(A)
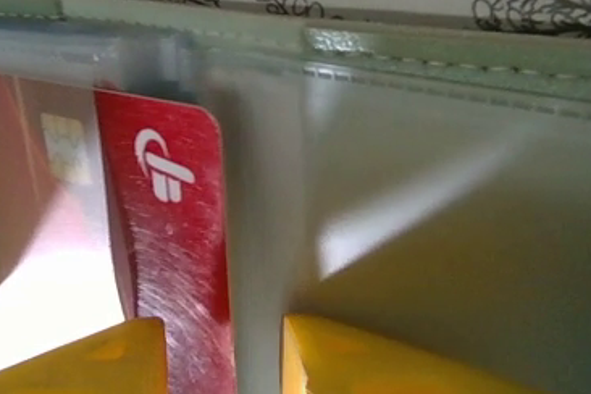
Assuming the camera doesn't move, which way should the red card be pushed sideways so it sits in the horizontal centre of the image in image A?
right
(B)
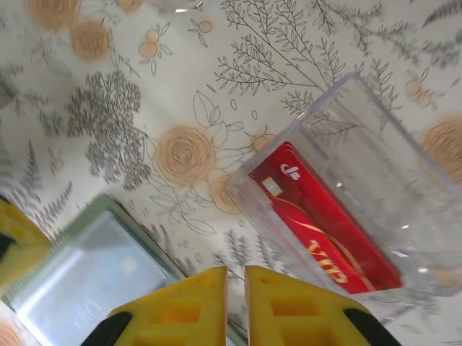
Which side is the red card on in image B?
right
